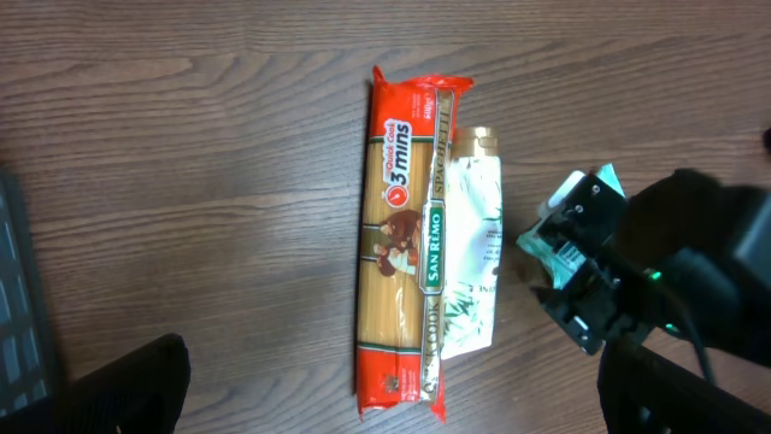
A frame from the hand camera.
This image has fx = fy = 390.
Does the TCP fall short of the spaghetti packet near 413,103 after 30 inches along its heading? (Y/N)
N
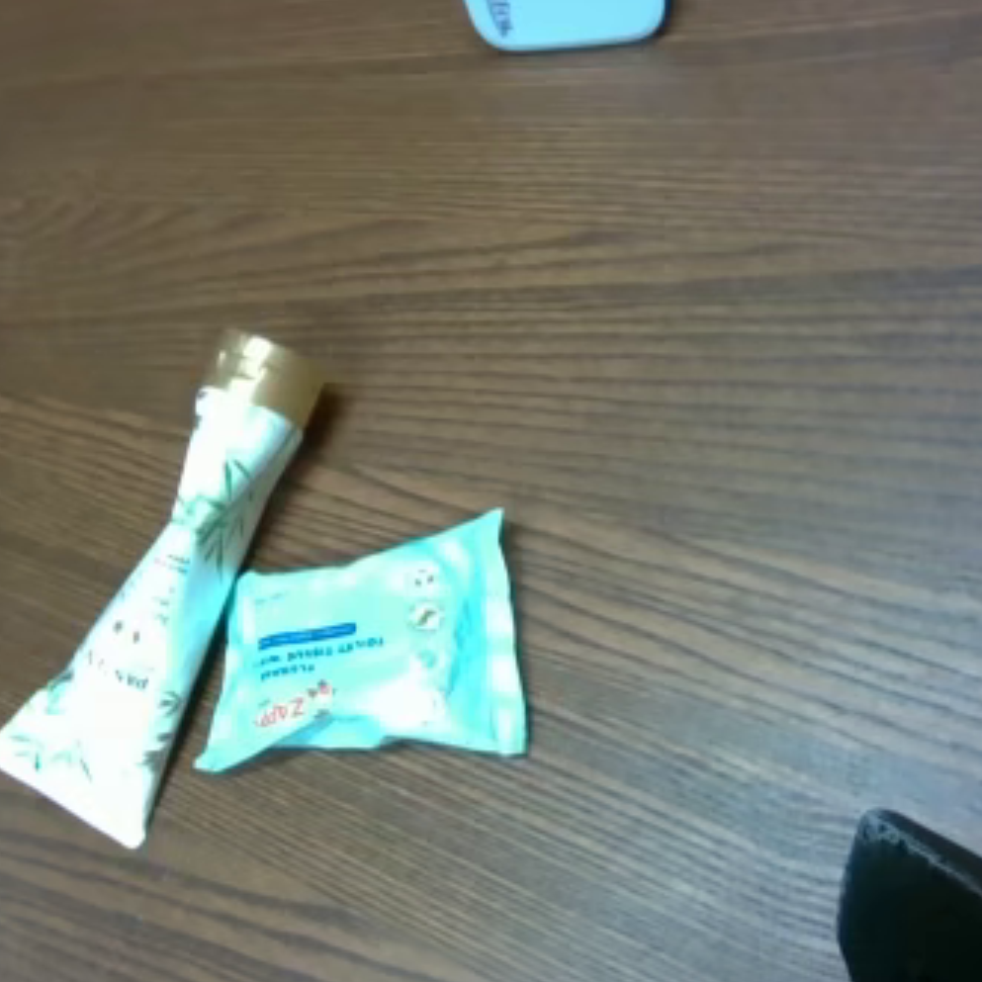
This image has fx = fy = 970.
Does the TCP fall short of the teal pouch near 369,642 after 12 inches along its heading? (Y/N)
N
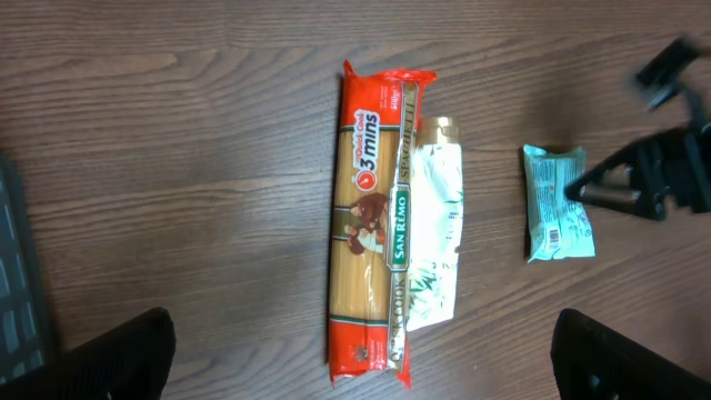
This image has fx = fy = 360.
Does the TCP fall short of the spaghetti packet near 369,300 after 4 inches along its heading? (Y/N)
Y
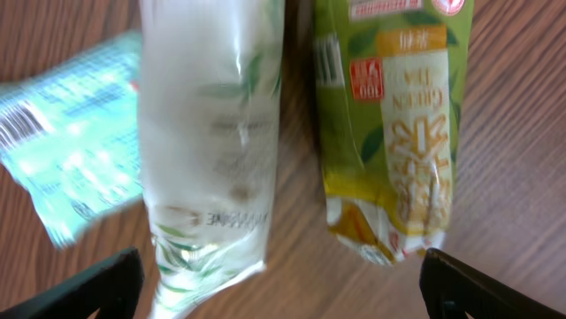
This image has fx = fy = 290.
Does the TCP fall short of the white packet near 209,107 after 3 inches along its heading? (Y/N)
N
